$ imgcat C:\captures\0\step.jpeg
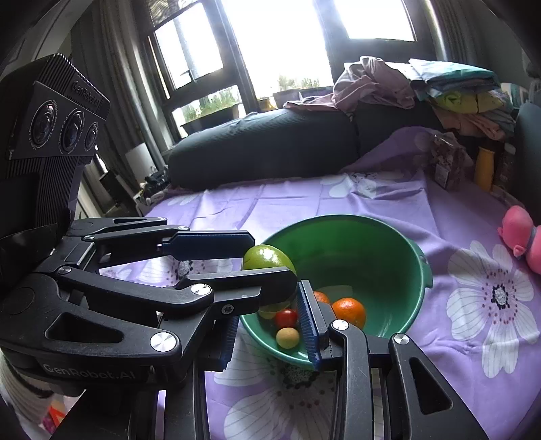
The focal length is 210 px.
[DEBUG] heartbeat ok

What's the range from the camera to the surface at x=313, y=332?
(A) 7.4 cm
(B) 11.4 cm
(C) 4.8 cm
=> (A)
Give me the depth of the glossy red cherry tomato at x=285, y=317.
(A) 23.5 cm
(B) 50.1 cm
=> (A)
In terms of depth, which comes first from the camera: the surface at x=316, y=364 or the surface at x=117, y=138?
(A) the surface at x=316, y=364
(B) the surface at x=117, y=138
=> (A)
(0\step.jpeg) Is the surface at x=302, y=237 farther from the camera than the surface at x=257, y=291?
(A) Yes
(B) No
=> (A)
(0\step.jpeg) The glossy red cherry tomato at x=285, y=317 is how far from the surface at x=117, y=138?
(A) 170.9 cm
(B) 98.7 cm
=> (A)
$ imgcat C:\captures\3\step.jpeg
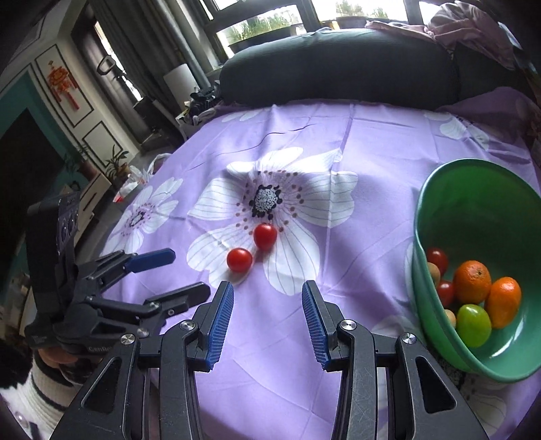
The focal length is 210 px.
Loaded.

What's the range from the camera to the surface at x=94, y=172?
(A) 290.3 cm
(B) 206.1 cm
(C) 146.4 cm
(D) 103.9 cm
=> (C)
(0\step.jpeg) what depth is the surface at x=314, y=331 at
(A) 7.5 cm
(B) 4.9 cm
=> (A)
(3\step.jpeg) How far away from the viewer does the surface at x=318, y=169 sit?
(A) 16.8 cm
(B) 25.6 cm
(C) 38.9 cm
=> (B)
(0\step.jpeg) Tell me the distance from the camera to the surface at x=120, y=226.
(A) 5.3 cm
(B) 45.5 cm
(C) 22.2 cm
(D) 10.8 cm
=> (D)
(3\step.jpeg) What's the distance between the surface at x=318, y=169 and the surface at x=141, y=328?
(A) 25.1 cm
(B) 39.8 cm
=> (A)
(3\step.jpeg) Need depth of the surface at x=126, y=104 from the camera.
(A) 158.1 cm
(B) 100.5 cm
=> (A)
